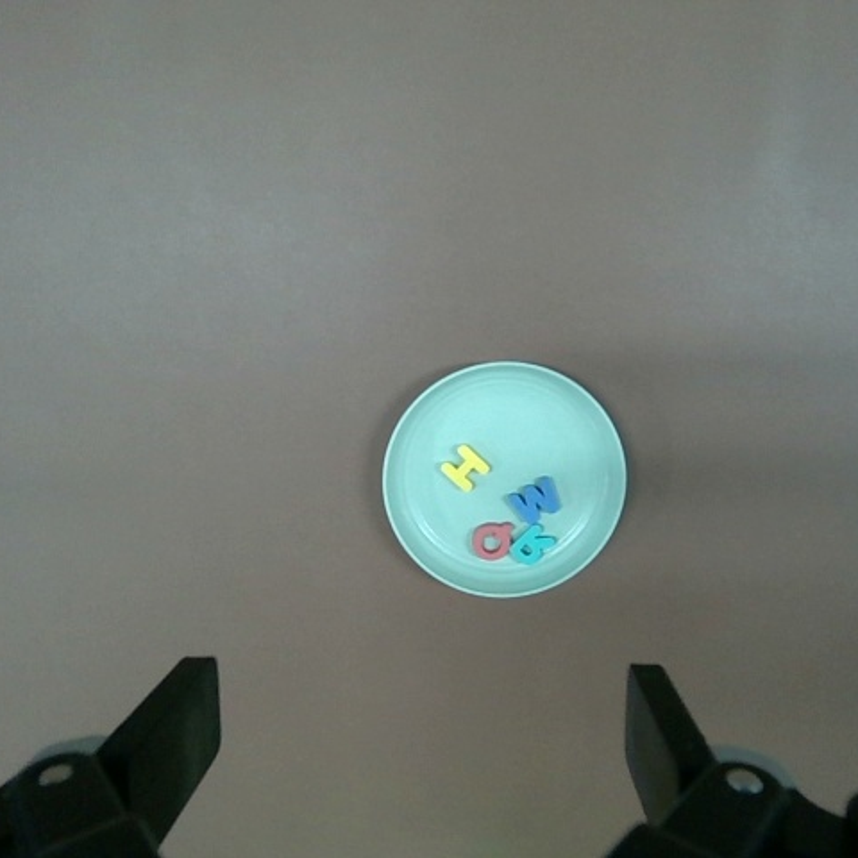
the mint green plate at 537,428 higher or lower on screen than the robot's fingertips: Higher.
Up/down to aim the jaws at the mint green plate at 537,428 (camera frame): Up.
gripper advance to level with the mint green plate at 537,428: 17 in.
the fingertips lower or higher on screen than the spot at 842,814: Higher.
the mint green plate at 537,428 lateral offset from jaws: 3 in right.
